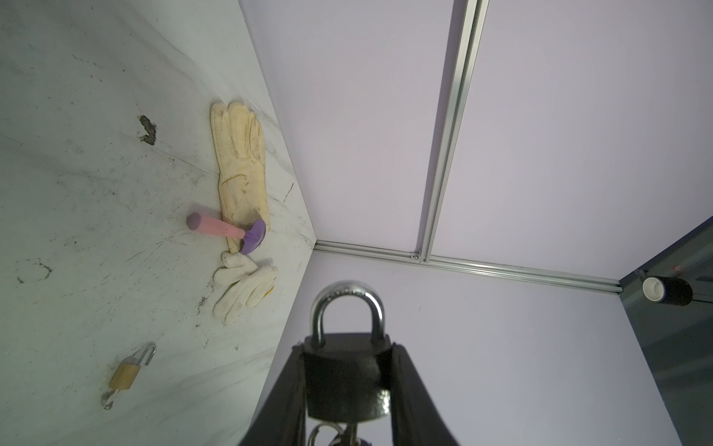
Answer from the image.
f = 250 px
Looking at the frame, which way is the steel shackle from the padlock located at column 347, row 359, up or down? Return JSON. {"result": "up"}
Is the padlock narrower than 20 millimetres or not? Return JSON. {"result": false}
